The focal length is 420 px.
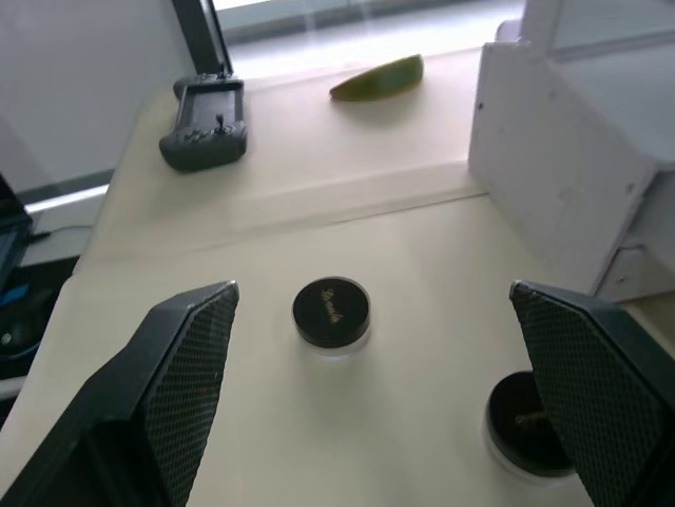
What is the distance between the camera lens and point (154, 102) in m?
0.69

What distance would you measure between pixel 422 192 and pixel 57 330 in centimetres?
33.3

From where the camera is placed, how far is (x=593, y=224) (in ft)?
0.80

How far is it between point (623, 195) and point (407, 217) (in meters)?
0.18

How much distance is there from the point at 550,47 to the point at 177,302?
11.19 inches

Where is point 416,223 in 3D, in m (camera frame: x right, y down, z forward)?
(0.069, -0.026, 0.364)

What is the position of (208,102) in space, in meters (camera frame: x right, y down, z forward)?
(-0.166, -0.193, 0.533)

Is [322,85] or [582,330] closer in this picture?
[582,330]

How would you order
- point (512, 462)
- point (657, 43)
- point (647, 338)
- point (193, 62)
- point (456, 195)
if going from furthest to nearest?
point (193, 62), point (456, 195), point (657, 43), point (512, 462), point (647, 338)

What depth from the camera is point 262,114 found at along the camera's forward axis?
561mm

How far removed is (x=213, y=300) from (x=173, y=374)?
2.3 cm

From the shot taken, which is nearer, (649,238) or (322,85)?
(649,238)

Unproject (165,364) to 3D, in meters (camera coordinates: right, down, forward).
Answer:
(-0.026, 0.017, 0.063)

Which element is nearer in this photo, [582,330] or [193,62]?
[582,330]

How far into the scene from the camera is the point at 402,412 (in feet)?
0.80

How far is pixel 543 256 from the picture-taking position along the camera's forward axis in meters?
0.30

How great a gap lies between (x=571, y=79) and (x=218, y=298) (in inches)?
10.23

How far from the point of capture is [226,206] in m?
0.42

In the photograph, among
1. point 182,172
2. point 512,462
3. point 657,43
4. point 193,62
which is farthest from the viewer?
point 193,62

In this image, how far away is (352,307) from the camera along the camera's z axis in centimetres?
27.4

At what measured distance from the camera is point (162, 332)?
69 millimetres

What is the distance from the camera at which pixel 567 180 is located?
25.5 cm
